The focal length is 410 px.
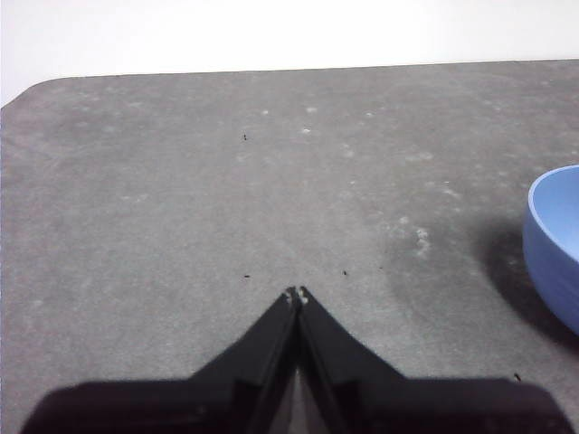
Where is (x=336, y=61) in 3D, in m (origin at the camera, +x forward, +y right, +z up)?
(0.743, 0.072, 0.283)

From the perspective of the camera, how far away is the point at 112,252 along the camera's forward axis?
0.326 metres

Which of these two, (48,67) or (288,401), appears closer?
(288,401)

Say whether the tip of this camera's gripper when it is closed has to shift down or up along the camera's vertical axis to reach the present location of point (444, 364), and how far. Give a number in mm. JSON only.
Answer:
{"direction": "down", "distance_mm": 60}

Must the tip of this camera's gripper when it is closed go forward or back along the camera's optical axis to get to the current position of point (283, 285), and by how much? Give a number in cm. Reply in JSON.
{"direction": "forward", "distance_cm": 16.4}

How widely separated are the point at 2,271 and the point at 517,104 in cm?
64.0

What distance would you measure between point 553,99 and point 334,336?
2.167 ft

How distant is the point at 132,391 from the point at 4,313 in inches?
11.13

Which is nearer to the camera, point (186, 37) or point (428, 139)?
point (428, 139)

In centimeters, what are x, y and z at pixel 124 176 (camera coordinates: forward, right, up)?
(42.5, -17.7, 4.2)

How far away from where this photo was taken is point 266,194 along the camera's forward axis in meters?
0.396

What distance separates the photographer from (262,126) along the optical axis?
1.757 ft

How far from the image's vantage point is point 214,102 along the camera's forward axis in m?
0.608

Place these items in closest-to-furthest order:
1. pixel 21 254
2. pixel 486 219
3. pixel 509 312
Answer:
pixel 509 312
pixel 21 254
pixel 486 219

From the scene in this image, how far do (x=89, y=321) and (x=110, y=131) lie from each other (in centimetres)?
32.2

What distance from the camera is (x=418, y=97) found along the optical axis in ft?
2.035

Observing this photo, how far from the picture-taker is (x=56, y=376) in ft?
0.776

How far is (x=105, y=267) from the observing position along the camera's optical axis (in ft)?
1.026

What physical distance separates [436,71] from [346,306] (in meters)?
0.585

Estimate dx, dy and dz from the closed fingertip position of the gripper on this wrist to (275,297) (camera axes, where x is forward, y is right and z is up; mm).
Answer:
(154, -14, -29)

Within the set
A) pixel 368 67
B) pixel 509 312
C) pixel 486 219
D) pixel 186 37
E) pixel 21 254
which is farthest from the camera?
pixel 368 67

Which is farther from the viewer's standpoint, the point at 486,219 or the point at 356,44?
the point at 356,44

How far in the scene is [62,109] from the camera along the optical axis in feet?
1.926

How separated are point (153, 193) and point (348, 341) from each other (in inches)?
13.50

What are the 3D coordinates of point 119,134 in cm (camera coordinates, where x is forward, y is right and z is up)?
(51.2, -21.9, 10.4)

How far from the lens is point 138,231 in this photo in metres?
0.350

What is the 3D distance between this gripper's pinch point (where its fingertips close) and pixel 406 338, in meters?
0.152
